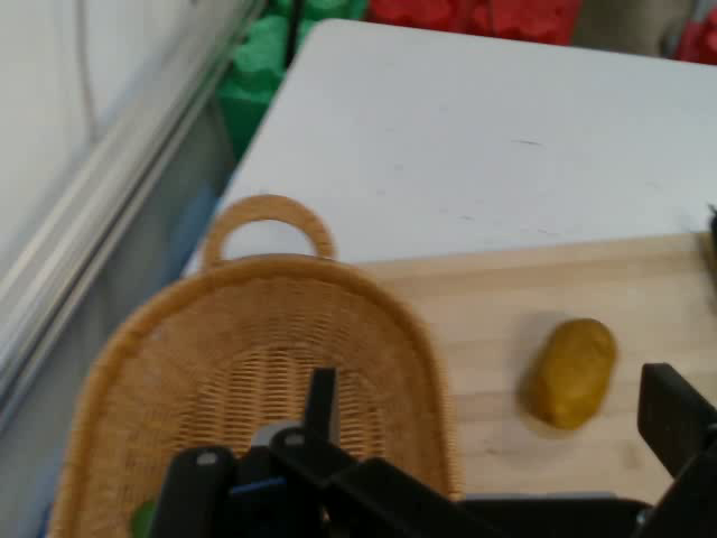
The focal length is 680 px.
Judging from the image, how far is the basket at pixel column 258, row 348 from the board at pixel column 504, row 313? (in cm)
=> 21.5 centimeters
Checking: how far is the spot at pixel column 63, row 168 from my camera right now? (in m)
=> 0.694 meters
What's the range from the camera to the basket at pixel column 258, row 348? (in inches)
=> 22.5 inches
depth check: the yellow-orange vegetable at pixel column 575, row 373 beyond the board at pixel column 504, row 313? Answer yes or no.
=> no
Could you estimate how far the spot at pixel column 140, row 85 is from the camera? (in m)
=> 0.797 meters
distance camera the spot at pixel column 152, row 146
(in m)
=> 0.766 meters
